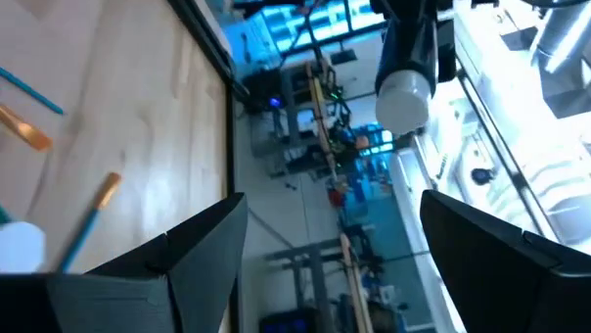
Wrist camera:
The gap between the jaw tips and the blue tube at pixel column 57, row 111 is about 32.9 centimeters.
